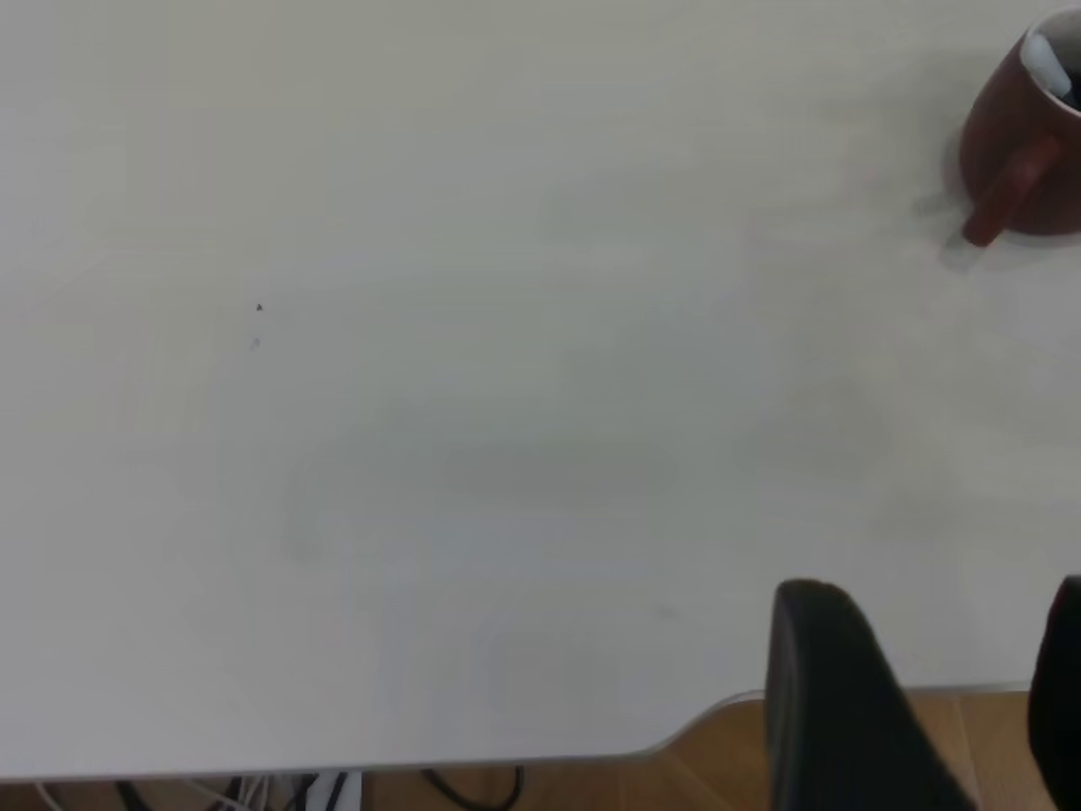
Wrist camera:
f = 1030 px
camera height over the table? 47.5 centimeters
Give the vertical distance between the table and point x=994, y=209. 4.3 centimeters
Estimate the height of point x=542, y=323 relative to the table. 0.0 centimeters
